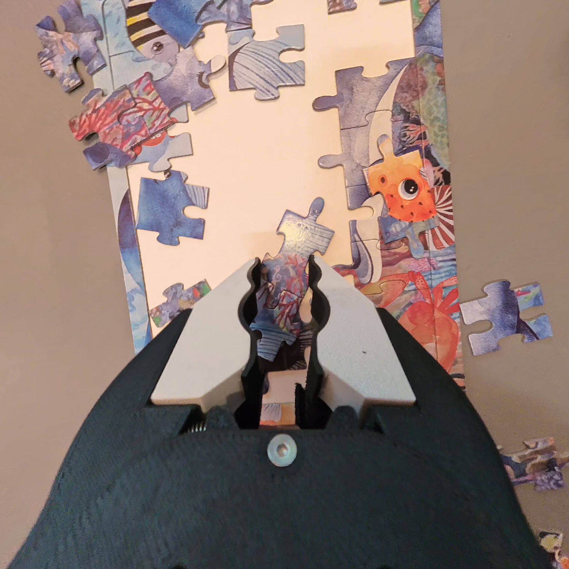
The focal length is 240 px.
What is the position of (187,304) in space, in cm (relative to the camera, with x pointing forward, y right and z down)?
(16.3, -6.6, 1.4)

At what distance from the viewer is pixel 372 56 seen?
0.143 metres

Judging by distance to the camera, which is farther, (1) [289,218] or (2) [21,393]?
(2) [21,393]

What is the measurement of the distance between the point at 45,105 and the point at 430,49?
0.249m

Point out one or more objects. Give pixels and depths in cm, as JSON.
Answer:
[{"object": "puzzle tray", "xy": [265, 148], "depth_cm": 15.2}]

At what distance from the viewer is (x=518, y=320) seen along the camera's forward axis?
0.146 meters

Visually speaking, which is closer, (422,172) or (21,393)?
(422,172)

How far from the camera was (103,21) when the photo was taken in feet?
0.504

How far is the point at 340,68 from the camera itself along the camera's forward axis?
14.5cm

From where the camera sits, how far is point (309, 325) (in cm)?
15.7

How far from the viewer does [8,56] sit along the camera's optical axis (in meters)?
0.160

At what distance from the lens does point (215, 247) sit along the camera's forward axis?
6.27 inches

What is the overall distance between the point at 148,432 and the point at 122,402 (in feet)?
0.041

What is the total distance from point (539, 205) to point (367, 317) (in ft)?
0.471

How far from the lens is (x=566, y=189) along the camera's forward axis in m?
0.140

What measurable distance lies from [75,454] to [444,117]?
8.51 inches

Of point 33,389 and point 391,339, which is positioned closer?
point 391,339

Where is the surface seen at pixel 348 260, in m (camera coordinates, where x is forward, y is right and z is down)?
(0.153, 0.041, -0.015)
